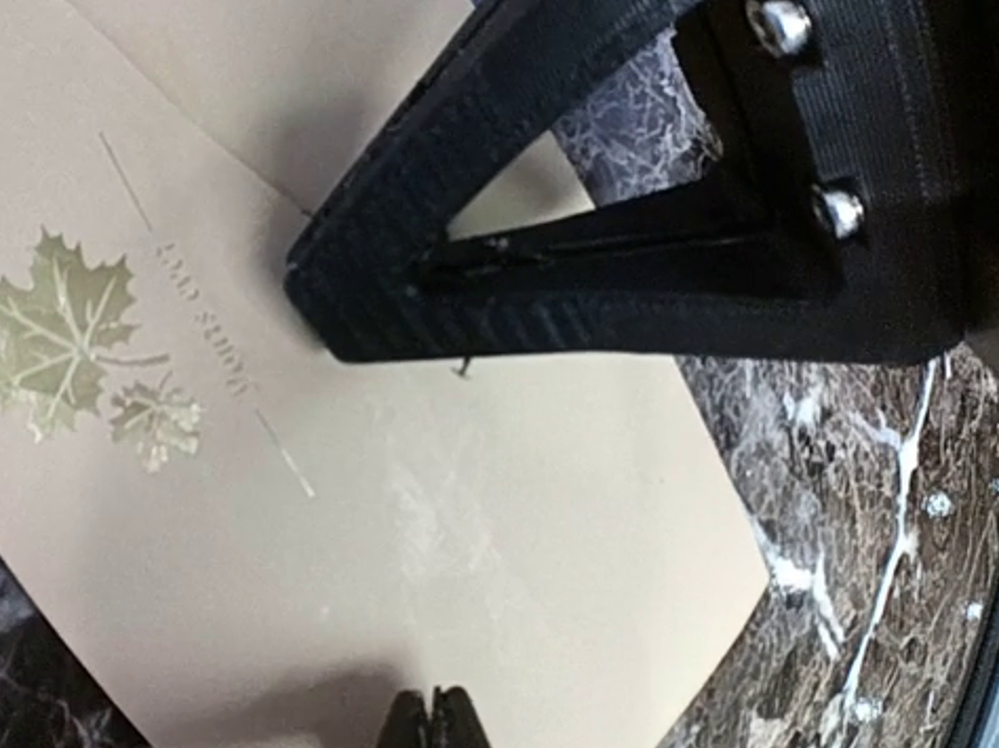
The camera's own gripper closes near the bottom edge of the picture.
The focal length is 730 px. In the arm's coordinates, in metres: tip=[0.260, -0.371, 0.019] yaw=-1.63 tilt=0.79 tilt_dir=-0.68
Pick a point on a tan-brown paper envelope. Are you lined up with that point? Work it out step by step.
Tan-brown paper envelope: at (272, 536)
Where the gripper would land if it went straight down: (413, 707)
Offset right in the picture ≈ -0.022 m
Offset up in the picture ≈ 0.027 m
Picture right, in the arm's axes = (cos(yaw), sin(yaw)) = (cos(-1.63), sin(-1.63)) = (-0.059, -0.998)
Picture up, in the arm's axes = (-sin(yaw), cos(yaw)) = (0.998, -0.059)
Move = offset right × picture right + offset up × picture up = -0.022 × (-0.059, -0.998) + 0.027 × (0.998, -0.059) = (0.028, 0.020) m
Goal = tip + move = (0.260, -0.371) + (0.028, 0.020) = (0.288, -0.351) m
Length of the move = √(0.028² + 0.020²) = 0.034 m
Lined up (within 0.02 m)? 0.034 ≥ 0.02, so no
